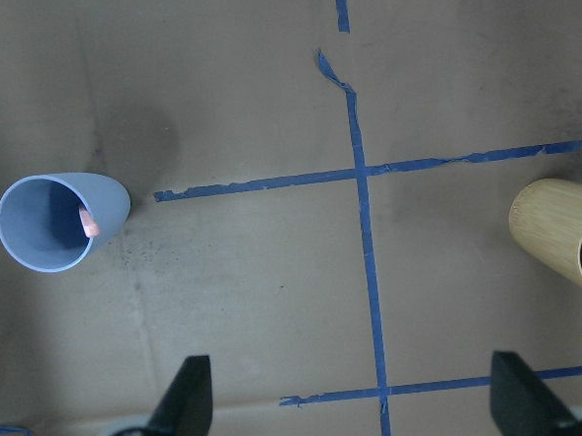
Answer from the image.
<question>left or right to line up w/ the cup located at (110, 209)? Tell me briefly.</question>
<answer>Confirmed: left.</answer>
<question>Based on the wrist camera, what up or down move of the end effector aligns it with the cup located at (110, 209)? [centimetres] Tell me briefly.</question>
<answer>2.7 cm up in the wrist view.</answer>
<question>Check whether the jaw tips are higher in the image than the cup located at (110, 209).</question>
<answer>No.</answer>
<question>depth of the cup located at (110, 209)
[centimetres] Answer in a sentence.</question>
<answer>It's 39.5 cm away.</answer>
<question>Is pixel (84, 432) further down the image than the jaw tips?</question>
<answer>Yes.</answer>
